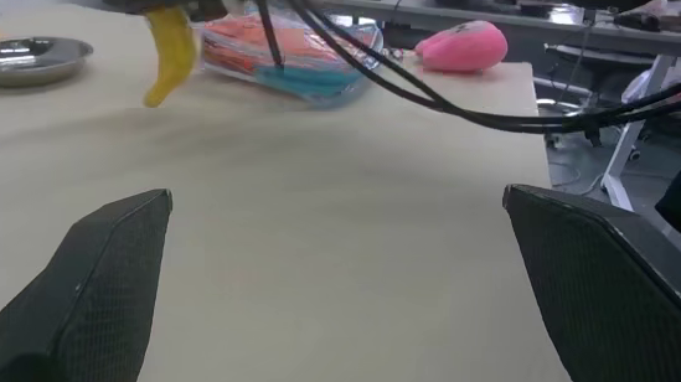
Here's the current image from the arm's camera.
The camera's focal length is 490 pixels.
grip width for the plush (cm)	5.5
the plush z distance from camera (cm)	56.0
